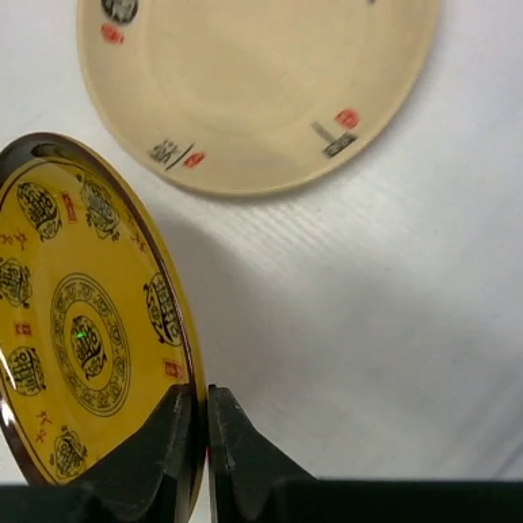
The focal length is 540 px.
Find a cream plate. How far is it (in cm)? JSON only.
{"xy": [237, 98], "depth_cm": 23.8}
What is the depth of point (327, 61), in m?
0.228
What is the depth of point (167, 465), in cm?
9.1
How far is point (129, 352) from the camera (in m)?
0.187
